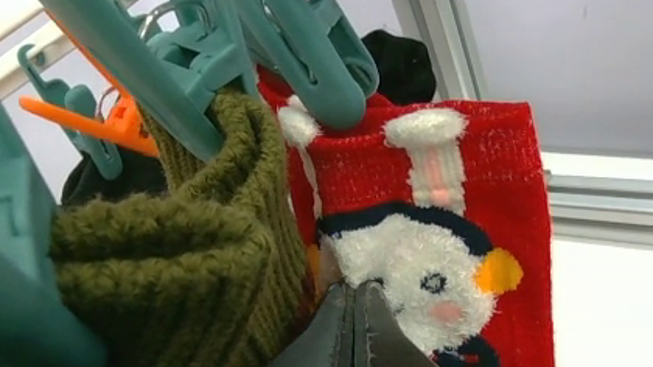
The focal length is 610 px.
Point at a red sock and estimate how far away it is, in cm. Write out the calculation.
Location: (496, 220)
Edge pixels: (337, 261), (550, 253)
Apparent size = √((550 − 337)² + (261 − 253)²) = 213 px
True size ≈ 4.9 cm
Depth = focal length × true size / apparent size = 610 × 4.9 / 213 = 14.0 cm
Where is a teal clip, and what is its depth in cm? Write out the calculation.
Location: (311, 33)
Edge pixels: (261, 64), (343, 12)
Apparent size = √((343 − 261)² + (64 − 12)²) = 97 px
True size ≈ 2.3 cm
Depth = focal length × true size / apparent size = 610 × 2.3 / 97 = 14.5 cm
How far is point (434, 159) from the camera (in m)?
0.136
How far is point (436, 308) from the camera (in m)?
0.144
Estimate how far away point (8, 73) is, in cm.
29.6
